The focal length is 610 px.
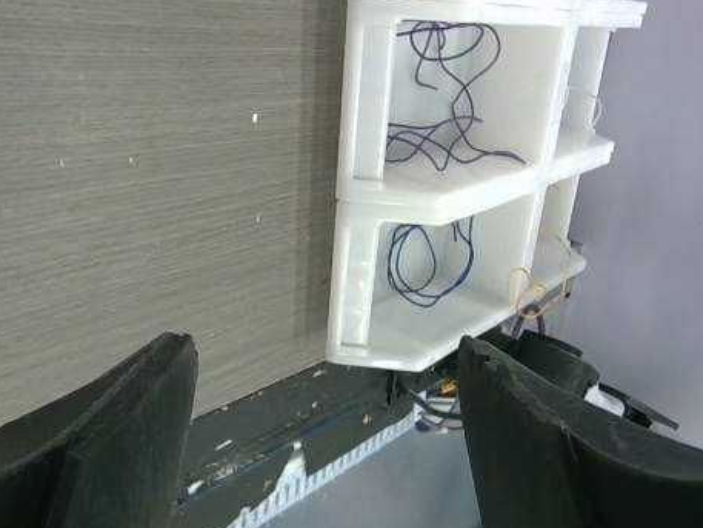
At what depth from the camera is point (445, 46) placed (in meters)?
0.453

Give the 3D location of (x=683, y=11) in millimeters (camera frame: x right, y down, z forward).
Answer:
(376, -286, 688)

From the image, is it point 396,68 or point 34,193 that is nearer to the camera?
point 34,193

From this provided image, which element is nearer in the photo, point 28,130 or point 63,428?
point 63,428

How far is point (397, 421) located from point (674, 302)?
0.414 m

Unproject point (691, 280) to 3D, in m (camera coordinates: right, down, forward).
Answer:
(0.418, 0.021, 0.746)

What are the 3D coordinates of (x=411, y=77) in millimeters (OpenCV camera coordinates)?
(43, -134, 437)

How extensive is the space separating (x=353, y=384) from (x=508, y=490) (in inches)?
16.19

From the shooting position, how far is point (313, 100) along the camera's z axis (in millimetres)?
380

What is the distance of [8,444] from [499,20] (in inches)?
14.14

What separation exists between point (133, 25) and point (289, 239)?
0.548 ft

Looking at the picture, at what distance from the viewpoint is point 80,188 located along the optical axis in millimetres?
285

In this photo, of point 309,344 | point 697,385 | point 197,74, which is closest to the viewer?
point 197,74

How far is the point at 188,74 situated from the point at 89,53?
2.08 inches

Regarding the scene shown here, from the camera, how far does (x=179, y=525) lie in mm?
406

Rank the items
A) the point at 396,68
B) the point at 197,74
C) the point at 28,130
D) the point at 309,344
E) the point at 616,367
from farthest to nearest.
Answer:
the point at 616,367, the point at 309,344, the point at 396,68, the point at 197,74, the point at 28,130

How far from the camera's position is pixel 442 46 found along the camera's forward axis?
0.448 metres

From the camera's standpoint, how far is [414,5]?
0.338m

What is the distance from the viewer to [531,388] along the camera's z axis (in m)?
0.105

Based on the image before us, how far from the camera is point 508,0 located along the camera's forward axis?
0.364 m

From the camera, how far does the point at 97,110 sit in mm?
280

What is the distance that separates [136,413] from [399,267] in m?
0.406

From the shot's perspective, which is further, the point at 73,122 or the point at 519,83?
the point at 519,83
